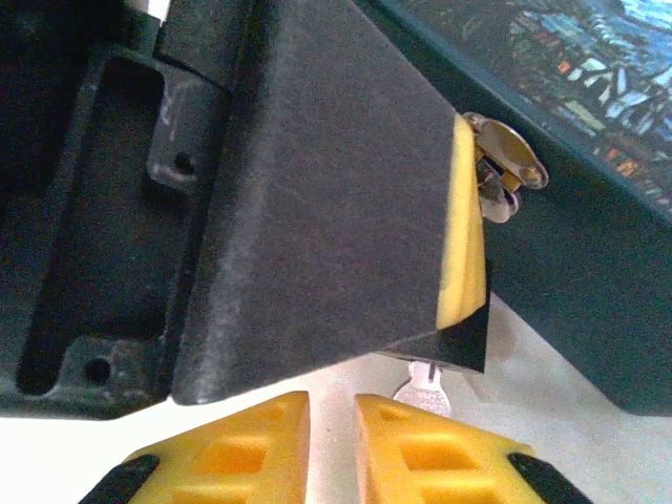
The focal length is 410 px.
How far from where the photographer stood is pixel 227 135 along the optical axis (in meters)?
0.048

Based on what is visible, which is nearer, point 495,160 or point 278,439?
point 278,439

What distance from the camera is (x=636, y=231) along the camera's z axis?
0.255 feet

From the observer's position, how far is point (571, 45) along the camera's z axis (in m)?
0.083

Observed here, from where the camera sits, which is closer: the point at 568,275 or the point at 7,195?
the point at 7,195

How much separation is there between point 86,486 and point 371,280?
0.123 meters

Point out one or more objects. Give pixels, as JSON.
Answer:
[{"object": "silvery key", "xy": [422, 384]}]

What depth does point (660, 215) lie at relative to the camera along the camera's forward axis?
7.2 centimetres

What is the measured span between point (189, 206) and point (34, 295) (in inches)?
0.69

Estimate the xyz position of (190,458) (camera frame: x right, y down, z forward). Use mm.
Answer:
(-23, 31, 63)

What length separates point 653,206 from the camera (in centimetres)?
7.2

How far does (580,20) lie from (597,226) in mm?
43

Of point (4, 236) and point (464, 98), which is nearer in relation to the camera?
point (4, 236)

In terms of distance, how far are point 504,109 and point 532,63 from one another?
1.1 centimetres

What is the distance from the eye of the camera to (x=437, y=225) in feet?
0.197

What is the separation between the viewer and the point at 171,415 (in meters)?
0.128

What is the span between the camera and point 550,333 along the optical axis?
12.9cm

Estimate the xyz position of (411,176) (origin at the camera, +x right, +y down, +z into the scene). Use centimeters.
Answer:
(1.1, -1.1, 5.8)
